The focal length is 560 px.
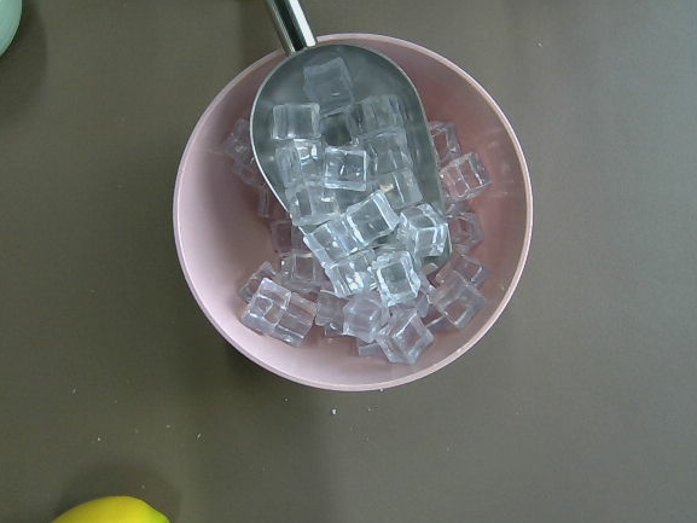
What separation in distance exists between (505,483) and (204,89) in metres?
0.360

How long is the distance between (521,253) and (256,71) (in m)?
0.180

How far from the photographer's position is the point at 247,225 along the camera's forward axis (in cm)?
37.9

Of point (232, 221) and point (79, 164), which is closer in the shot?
point (232, 221)

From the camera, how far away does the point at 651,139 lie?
0.402m

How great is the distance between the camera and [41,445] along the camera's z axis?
41.0 cm

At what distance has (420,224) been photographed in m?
0.314

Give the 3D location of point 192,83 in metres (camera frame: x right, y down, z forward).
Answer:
(-0.117, -0.134, 0.417)

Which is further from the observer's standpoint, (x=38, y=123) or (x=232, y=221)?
(x=38, y=123)

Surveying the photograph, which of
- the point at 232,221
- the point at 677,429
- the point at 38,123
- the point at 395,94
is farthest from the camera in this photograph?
the point at 38,123

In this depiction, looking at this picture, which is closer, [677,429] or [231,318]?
[231,318]

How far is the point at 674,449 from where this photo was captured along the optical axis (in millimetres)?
393

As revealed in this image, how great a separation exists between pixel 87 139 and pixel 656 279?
429mm

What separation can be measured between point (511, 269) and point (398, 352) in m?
0.080

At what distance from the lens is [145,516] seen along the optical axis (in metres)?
0.374

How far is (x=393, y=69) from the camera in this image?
30.1cm

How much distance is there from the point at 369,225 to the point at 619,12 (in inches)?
10.47

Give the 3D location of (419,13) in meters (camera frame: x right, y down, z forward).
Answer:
(0.053, -0.185, 0.413)

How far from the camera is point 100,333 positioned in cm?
41.2

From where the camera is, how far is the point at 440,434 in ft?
1.310

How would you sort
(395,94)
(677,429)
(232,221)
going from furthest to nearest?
(677,429)
(232,221)
(395,94)

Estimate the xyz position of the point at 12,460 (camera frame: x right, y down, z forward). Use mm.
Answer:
(-245, 145, 410)

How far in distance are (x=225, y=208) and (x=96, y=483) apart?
0.226 m
